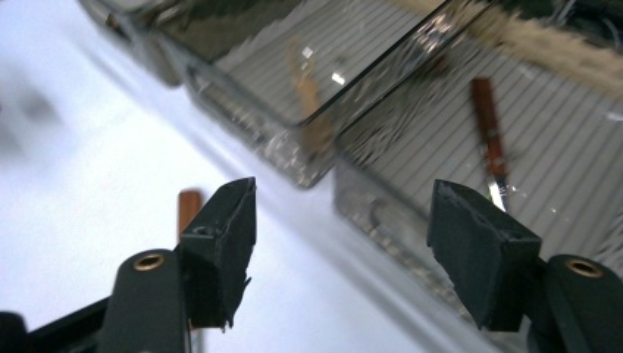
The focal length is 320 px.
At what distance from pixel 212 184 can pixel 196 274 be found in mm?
186

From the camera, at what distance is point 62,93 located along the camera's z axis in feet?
1.02

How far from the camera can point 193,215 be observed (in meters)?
0.22

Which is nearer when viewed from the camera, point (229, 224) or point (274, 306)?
point (229, 224)

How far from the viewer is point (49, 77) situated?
324mm

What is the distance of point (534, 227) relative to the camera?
0.22 meters

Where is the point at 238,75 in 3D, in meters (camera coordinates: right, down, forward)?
(-0.070, -0.097, 0.308)

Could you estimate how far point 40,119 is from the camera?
0.964 ft

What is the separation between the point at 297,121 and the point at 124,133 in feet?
0.50

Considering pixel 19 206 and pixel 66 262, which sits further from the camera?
pixel 19 206

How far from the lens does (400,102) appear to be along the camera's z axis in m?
0.20

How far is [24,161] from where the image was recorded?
10.65 inches

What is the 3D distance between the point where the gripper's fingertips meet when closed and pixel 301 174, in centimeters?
11.2

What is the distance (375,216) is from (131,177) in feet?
0.64

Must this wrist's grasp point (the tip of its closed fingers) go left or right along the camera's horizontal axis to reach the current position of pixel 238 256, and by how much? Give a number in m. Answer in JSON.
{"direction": "left", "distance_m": 0.027}

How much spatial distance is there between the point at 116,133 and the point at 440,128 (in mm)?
277

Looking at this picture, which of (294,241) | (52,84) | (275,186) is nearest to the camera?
(294,241)

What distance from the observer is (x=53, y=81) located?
320 mm

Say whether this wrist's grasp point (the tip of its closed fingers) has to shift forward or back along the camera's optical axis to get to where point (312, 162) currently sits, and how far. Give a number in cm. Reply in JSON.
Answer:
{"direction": "forward", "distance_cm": 10.4}

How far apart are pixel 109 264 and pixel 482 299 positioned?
23.4 cm

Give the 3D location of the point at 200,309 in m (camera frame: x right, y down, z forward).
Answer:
(-0.025, 0.029, 0.070)

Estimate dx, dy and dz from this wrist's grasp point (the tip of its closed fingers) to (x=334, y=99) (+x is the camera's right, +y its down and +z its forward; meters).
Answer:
(0.004, -0.051, 0.072)

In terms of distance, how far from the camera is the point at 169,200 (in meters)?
0.24

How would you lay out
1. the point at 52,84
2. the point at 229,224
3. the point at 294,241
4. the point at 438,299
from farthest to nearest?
the point at 52,84 > the point at 294,241 > the point at 438,299 > the point at 229,224

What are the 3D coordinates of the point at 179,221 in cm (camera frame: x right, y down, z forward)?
(-9.1, 3.1, 22.2)

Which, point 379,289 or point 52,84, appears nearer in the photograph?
point 379,289

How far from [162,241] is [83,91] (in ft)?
0.64
